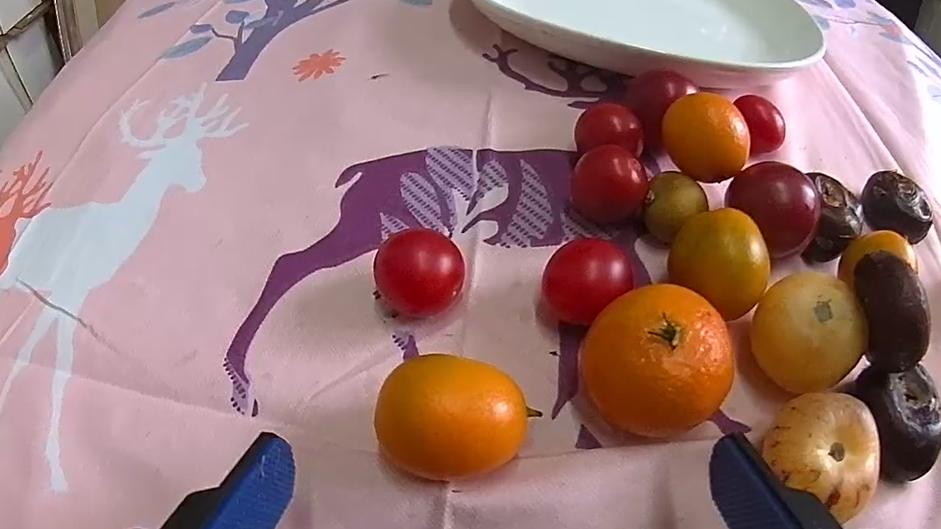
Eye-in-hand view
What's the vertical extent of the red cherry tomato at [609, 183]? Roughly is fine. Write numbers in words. Three centimetres
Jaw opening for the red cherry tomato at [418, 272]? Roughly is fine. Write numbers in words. Three centimetres
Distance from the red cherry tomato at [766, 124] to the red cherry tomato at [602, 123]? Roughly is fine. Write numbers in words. Nine centimetres
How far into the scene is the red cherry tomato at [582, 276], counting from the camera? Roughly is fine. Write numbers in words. Sixteen centimetres
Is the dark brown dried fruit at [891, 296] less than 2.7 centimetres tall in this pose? Nope
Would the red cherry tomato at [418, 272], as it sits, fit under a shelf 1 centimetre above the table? Nope
